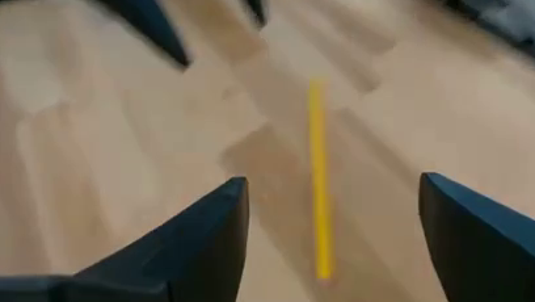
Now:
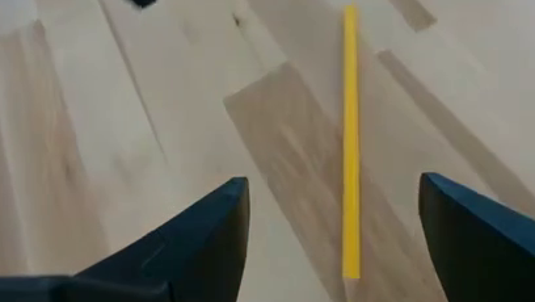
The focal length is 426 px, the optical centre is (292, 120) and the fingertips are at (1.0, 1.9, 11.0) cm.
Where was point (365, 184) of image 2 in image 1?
[335, 214]
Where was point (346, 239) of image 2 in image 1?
[319, 255]
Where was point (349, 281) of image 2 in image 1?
[324, 286]
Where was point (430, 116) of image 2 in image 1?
[381, 156]
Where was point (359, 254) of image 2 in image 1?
[331, 266]
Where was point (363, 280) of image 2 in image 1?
[335, 286]
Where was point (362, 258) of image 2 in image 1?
[333, 269]
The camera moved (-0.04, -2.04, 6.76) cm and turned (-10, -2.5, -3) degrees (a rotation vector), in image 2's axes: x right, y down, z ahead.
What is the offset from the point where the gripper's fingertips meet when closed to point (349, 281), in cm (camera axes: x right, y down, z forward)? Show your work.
In image 1: (324, 286)
Lens distortion: small
With the camera's turn undone = (324, 286) rotated by (10, 2.5, 3) degrees = (334, 207)
Disparity in y = 207 - 281 = -74 px
Pixels from centre = 207 - 120 = 87 px
Depth = (focal length * move down - pixels from centre * move ahead) / disparity = (426 * (-2.04) - 87 * 6.76) / (-74) = (-869.04 - 588.12) / (-74) = -1457.16 / (-74) = 19.7 cm
Right of the camera = (x - centre x) * depth / focal length = (349 - 292) * 19.7 / 426 = 2.6 cm
Down from the camera = (y - centre y) * depth / focal length = (281 - 120) * 19.7 / 426 = 7.4 cm
From the fingertips = (right, down, depth) - fingertips = (2.6, 7.4, 19.7) - (1.0, 1.9, 11.0) = (1.6, 5.5, 8.7) cm
Would closing now pinch that exact spot? no
